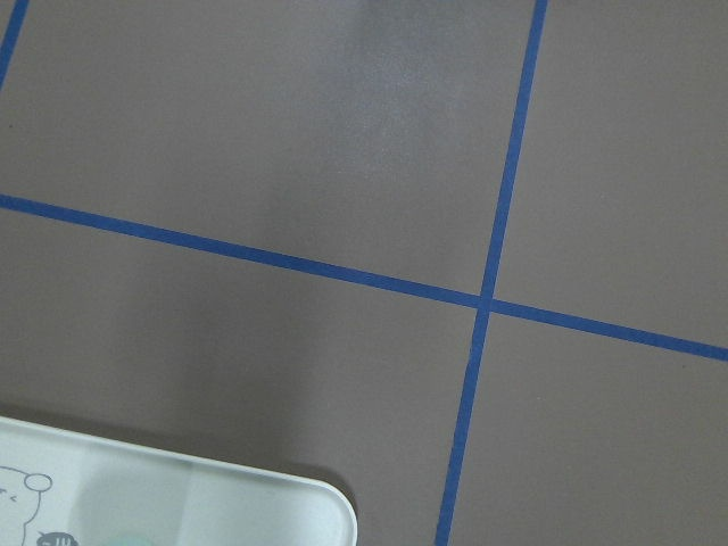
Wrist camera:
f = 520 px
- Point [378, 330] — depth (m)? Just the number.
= 0.393
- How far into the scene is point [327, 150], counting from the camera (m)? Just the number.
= 0.404
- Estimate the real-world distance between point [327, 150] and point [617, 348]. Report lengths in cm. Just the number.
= 26.9
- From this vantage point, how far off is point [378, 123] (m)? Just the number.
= 0.408
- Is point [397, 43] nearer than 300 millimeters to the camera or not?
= Nope.
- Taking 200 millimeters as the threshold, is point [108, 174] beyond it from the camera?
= Yep.
